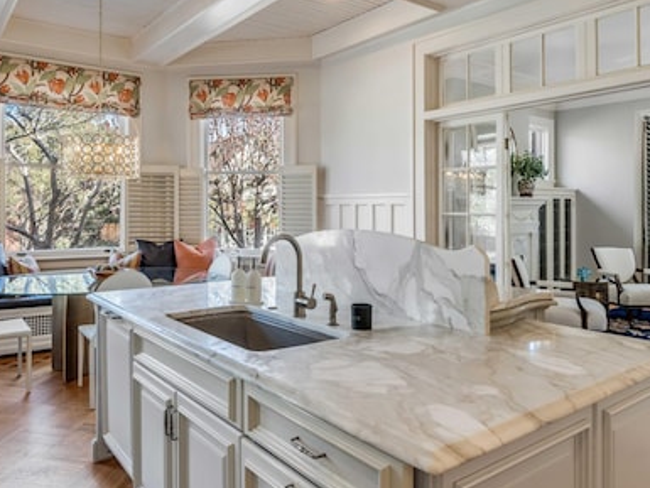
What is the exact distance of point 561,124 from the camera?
7.71 metres

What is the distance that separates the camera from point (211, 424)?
1.56 m

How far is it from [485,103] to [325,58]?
1.81m

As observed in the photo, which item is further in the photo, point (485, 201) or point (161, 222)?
point (161, 222)

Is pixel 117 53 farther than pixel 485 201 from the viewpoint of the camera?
Yes

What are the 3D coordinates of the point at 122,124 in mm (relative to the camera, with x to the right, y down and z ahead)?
(-2094, -1239, 5237)

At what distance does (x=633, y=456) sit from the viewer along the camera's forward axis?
1.49 metres

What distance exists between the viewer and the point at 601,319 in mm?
4512

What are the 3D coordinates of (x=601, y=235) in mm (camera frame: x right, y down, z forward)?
(3632, -136, 7460)

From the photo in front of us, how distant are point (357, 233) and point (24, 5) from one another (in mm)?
3737

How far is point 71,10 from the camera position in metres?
4.17

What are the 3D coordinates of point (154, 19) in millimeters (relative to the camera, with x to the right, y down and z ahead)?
(-1519, -2001, 4486)

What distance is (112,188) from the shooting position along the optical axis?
519 cm

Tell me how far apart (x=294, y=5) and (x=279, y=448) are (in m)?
3.81

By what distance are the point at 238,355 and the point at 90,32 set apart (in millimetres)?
4432

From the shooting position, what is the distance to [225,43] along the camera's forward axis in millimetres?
5076

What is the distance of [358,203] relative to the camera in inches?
195

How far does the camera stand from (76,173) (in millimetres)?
3552

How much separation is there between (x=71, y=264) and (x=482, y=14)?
164 inches

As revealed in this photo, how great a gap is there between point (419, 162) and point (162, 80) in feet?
9.42

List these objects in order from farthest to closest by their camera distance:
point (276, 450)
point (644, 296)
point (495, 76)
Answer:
point (644, 296)
point (495, 76)
point (276, 450)

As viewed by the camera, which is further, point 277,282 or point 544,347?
point 277,282

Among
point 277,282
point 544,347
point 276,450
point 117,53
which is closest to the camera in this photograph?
point 276,450
